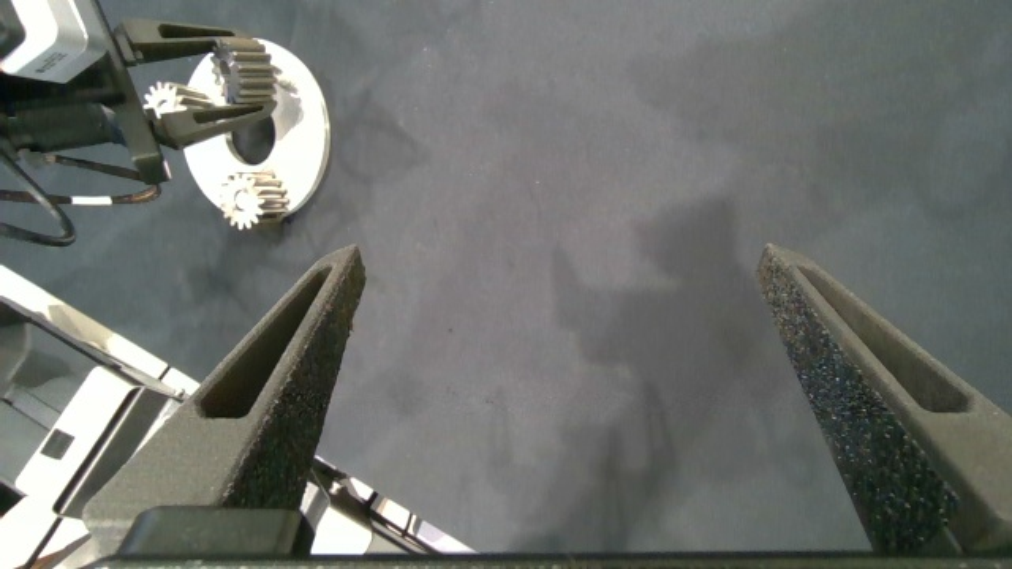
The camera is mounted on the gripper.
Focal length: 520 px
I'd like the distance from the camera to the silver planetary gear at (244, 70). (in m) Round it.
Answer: 0.35 meters
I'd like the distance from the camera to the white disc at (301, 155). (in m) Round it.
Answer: 0.39 meters
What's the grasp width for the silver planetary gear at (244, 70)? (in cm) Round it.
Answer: 4 centimeters
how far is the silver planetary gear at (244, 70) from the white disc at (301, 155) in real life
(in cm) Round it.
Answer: 7 centimeters
